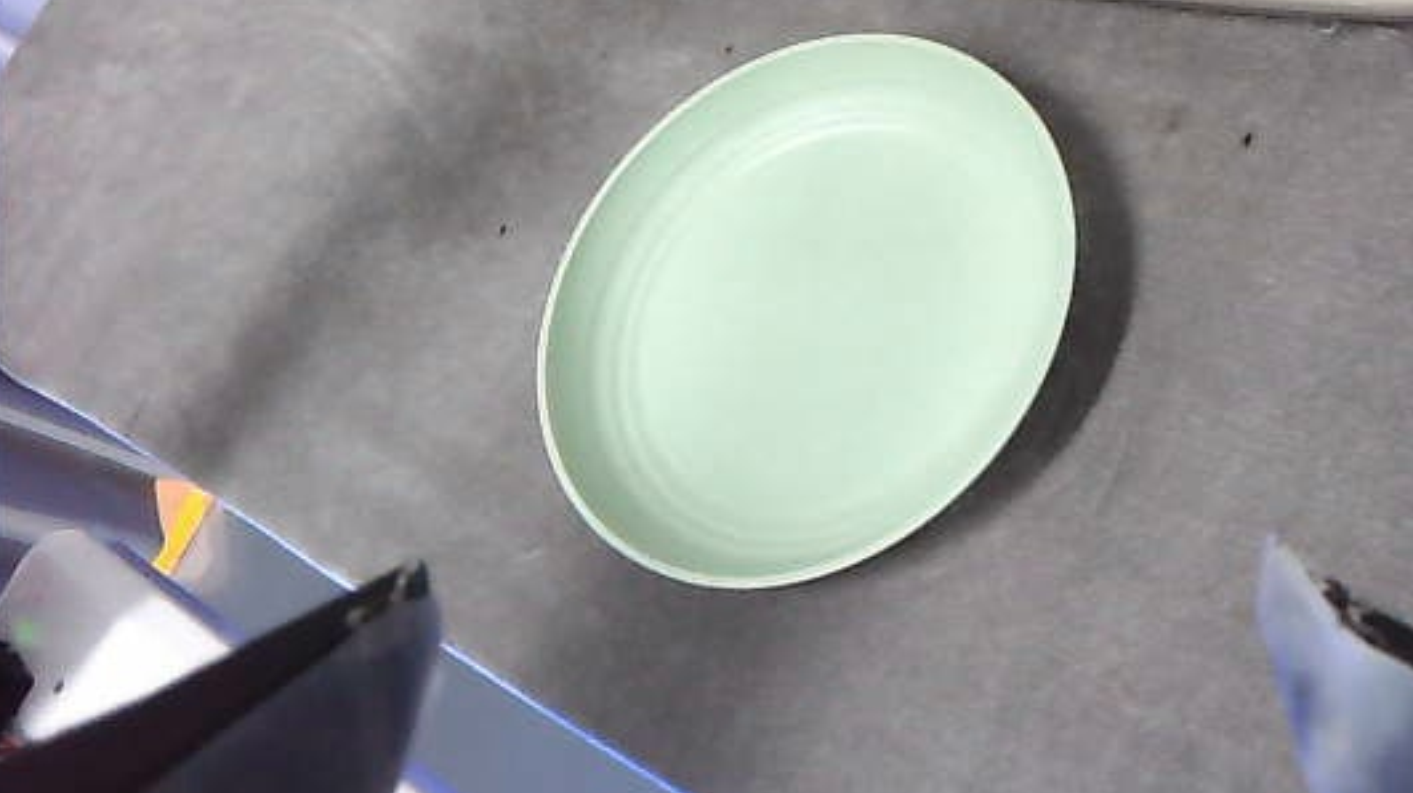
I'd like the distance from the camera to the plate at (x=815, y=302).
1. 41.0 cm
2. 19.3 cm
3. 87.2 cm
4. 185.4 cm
1. 41.0 cm
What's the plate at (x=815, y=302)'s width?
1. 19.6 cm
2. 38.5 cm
1. 19.6 cm
